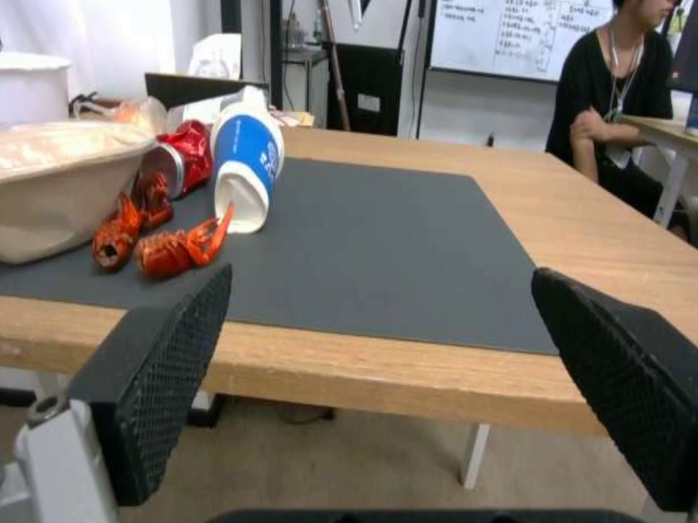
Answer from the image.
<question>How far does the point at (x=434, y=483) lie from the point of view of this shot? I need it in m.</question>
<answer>1.057 m</answer>
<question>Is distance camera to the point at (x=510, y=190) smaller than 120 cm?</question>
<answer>yes</answer>
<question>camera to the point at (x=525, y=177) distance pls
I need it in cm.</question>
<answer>60.3 cm</answer>
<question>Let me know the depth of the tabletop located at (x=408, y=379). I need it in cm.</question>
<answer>22.7 cm</answer>
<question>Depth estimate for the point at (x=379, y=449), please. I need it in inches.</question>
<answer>44.6 in</answer>
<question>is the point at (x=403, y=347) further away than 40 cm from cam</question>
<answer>no</answer>
